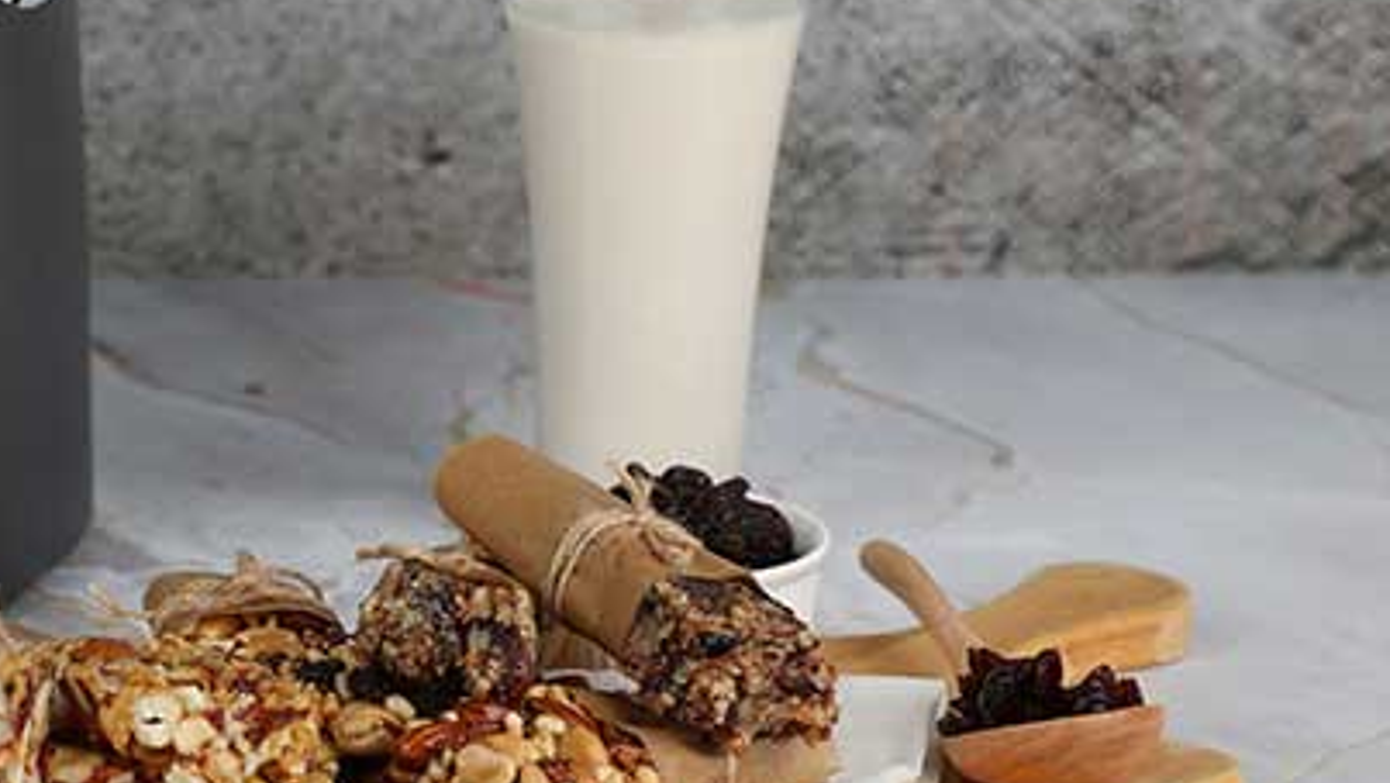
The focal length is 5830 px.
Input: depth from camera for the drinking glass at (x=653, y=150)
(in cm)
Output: Roughly 150.7 centimeters.
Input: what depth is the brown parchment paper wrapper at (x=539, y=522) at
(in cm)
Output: Roughly 136.0 centimeters.
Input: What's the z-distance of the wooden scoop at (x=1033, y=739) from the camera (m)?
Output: Roughly 1.300 meters.
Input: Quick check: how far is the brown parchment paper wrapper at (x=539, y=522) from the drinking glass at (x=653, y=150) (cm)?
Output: Roughly 17.8 centimeters.
